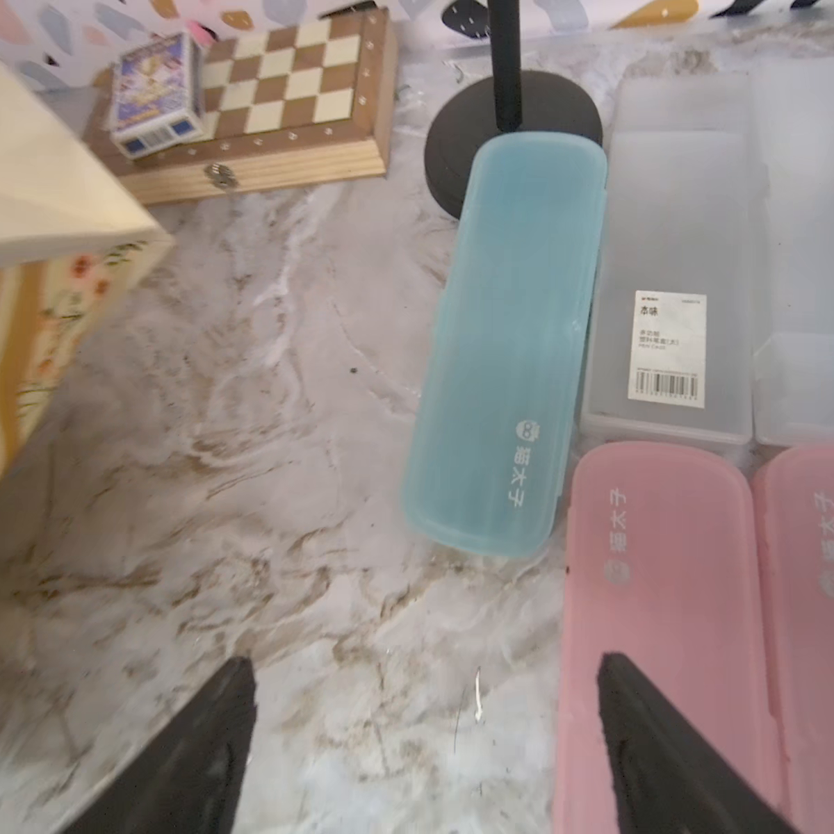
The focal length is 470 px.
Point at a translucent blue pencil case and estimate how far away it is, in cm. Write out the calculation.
Location: (495, 424)
Edges: (470, 551), (552, 133)
Size in pixels = √((552 − 470)² + (551 − 133)²) = 426 px
True size ≈ 22.0 cm
Distance = focal length × true size ÷ size in pixels = 470 × 22.0 ÷ 426 = 24.3 cm
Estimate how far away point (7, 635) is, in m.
0.26
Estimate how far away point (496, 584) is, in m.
0.22
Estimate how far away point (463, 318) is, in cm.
24.8
